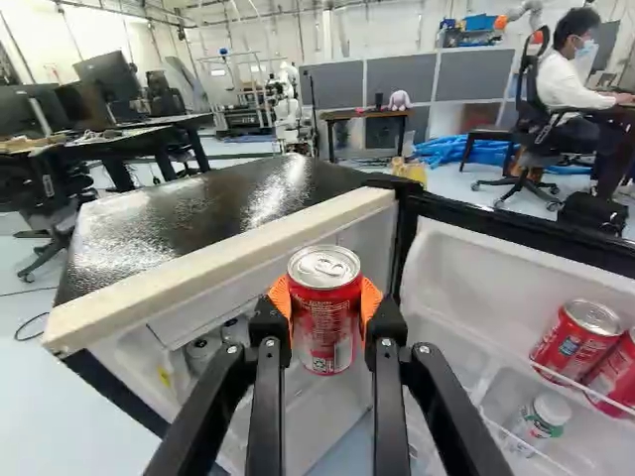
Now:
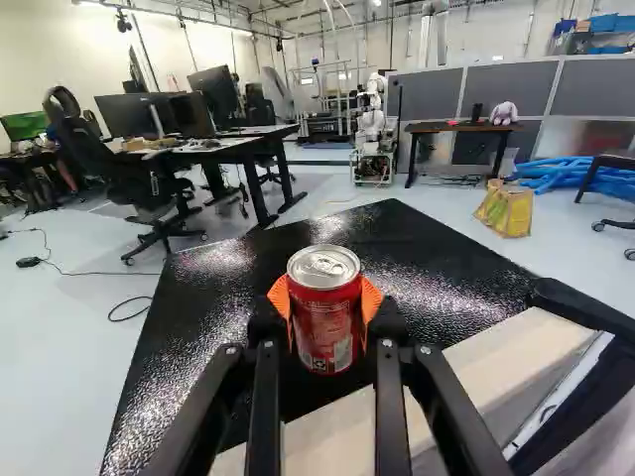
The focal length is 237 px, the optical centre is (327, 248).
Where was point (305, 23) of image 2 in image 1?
[207, 11]
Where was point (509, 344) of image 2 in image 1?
[341, 203]
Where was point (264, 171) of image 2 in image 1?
[181, 166]
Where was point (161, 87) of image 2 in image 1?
[37, 80]
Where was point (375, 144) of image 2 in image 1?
[294, 132]
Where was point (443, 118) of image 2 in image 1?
[352, 107]
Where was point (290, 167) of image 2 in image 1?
[211, 161]
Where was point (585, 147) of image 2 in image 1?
[465, 126]
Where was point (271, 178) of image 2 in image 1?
[190, 174]
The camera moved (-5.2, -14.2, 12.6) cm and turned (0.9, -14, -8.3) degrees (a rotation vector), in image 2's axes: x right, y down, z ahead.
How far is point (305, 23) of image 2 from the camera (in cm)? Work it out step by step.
In image 1: (207, 11)
Lens distortion: too large to triangulate
Depth by eye ≈ 594.8 cm
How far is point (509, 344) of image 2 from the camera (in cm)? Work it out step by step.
In image 1: (341, 203)
Lens distortion: small
Without the rotation = (341, 203) rotated by (-0.9, 14, 8.3) degrees = (407, 212)
Shift in y = 212 − 344 = -132 px
Pixels from centre = 212 − 248 = -36 px
Depth = (focal length × move down − pixels from centre × move ahead) ÷ shift = (237 × (-14.2) − (-36) × 12.6) ÷ (-132) = (-3365.4 − (-453.6)) ÷ (-132) = -2911.8 ÷ (-132) = 22.1 cm
